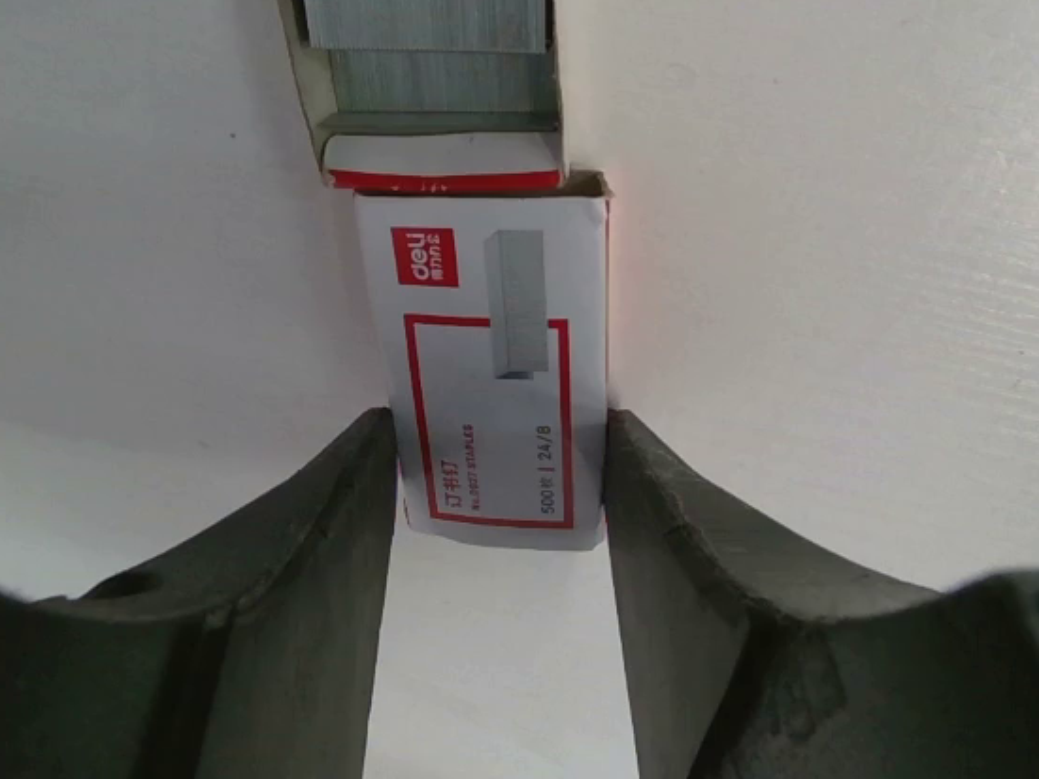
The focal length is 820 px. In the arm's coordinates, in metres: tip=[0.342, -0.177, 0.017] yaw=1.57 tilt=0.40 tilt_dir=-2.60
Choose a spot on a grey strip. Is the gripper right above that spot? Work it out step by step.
Grey strip: pixel (451, 4)
Spot straight below the gripper: (498, 427)
Offset right in the image ≈ -0.006 m
Offset up in the image ≈ 0.073 m
Image right, in the arm's axes = (cos(yaw), sin(yaw)) = (cos(1.57), sin(1.57)) = (0.001, 1.000)
Image up, in the arm's axes = (-sin(yaw), cos(yaw)) = (-1.000, 0.001)
Move = offset right × image right + offset up × image up = -0.006 × (0.001, 1.000) + 0.073 × (-1.000, 0.001) = (-0.073, -0.006) m
Goal = tip + move = (0.342, -0.177) + (-0.073, -0.006) = (0.269, -0.183) m
Distance to move = √((-0.073)² + (-0.006)²) = 0.073 m
Lined up (within 0.02 m)? 0.073 ≥ 0.02, so no
